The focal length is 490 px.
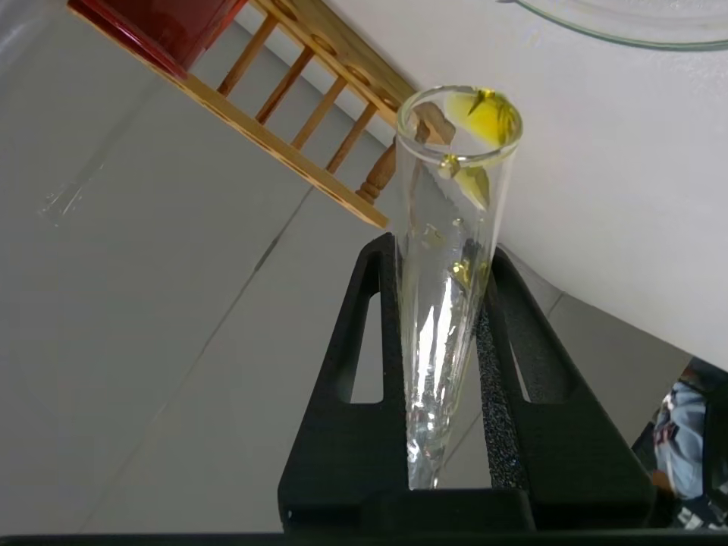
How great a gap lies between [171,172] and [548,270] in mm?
459

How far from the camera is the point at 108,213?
486 mm

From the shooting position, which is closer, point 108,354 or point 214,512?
point 108,354

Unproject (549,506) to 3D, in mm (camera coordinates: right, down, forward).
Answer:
(25, 31, 63)

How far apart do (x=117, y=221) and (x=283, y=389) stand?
27.4cm

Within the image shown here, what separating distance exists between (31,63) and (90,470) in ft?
1.405

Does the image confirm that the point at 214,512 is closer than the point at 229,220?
No

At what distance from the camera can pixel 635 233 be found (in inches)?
11.57

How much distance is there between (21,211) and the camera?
1.507ft

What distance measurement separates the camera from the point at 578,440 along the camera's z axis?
0.233ft

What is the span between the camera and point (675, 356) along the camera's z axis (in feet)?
2.947

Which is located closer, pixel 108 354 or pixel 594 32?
pixel 594 32

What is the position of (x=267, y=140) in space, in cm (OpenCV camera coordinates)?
(-5.7, -7.9, 29.5)

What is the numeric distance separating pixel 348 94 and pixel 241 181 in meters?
0.150

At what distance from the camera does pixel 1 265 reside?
1.543 feet

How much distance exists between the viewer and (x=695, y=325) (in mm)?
398

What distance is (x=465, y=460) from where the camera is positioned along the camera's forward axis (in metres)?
0.760
